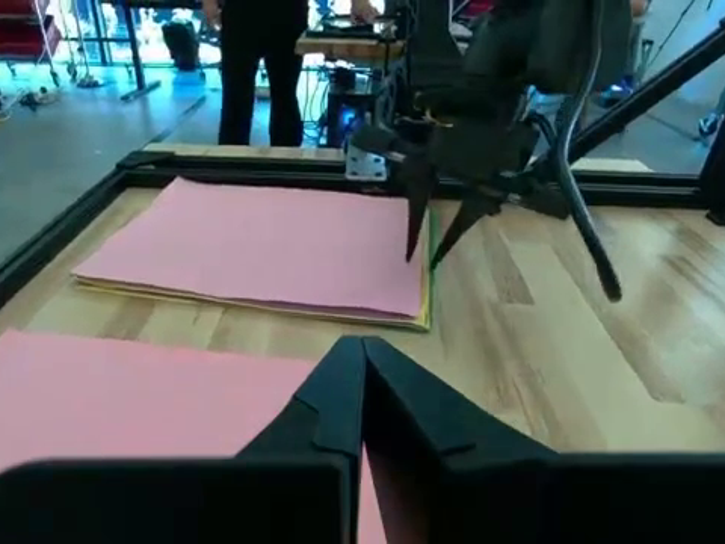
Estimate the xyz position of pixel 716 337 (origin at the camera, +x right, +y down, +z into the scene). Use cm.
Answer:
(27.9, 5.2, 40.7)

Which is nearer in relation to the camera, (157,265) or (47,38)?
(157,265)

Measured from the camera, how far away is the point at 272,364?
0.34 m

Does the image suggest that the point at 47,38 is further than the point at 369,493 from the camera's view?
Yes

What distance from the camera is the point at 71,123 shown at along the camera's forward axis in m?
3.47

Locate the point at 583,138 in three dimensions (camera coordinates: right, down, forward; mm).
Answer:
(256, -155, 591)

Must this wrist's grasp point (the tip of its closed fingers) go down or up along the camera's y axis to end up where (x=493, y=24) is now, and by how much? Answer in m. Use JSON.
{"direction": "up", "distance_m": 0.194}

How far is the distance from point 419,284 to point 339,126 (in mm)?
2219

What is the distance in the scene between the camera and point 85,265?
0.43 m

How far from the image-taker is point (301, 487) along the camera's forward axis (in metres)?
0.04

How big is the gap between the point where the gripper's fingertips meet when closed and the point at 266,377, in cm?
23.8

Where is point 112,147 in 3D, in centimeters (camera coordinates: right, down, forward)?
(-162.6, -81.2, 305.7)

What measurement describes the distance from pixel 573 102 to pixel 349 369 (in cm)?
29.7

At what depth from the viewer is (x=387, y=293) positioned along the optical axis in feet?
1.41

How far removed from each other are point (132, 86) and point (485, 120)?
496.4 centimetres

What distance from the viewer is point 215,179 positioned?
0.62m

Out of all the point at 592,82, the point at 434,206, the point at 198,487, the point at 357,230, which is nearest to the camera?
the point at 198,487

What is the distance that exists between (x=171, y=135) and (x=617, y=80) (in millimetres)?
3455

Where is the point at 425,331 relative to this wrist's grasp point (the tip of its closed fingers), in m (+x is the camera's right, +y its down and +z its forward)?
(0.048, 0.027, 0.281)

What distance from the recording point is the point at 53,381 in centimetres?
31.2

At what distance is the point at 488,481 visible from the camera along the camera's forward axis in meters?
0.05

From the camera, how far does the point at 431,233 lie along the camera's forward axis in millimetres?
534

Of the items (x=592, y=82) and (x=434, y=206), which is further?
(x=434, y=206)

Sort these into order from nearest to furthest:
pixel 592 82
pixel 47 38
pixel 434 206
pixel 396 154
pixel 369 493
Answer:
pixel 369 493 → pixel 592 82 → pixel 396 154 → pixel 434 206 → pixel 47 38

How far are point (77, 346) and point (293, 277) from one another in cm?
18.4

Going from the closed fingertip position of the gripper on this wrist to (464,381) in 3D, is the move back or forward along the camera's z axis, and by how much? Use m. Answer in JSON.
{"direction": "forward", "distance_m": 0.236}

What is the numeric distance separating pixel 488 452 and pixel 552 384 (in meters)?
0.32
